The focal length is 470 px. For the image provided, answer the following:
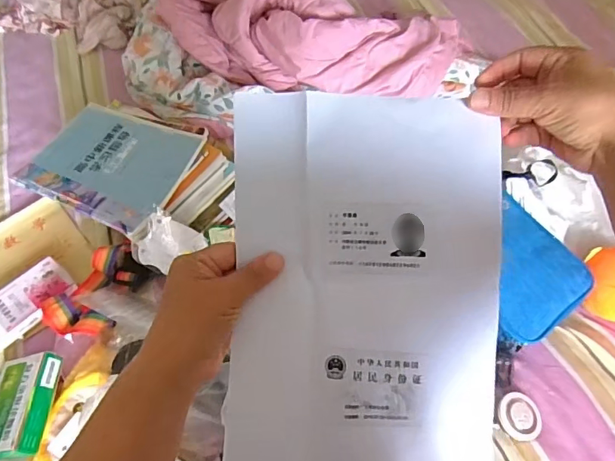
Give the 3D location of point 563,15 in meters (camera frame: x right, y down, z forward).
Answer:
(0.694, -0.583, 1.297)

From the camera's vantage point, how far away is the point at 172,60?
109.3cm

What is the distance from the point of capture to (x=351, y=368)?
348mm

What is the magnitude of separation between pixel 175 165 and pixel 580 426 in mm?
818

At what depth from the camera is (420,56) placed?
104.1 cm

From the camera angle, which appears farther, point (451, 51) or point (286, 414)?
point (451, 51)

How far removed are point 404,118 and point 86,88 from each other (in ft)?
3.45

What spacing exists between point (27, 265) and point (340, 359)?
2.690ft

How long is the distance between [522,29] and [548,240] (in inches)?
27.59

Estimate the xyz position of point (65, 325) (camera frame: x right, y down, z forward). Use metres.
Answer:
(-0.413, 0.162, 0.794)

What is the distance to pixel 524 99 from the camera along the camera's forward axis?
352 mm

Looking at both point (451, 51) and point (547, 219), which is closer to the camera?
point (547, 219)

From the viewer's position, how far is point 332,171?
0.36 metres

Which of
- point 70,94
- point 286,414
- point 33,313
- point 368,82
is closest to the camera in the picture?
point 286,414

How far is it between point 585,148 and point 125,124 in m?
0.79

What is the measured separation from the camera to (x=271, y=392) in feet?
1.14

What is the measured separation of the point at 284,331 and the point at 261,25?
3.042ft

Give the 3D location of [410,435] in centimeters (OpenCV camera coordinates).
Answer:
(7.6, 15.2, 35.0)

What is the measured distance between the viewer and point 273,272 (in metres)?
0.37

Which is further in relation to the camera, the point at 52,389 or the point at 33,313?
the point at 33,313

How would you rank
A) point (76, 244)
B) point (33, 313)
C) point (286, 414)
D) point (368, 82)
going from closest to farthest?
point (286, 414) < point (33, 313) < point (76, 244) < point (368, 82)

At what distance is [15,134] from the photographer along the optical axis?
1.11 meters

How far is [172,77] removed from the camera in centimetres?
107.1
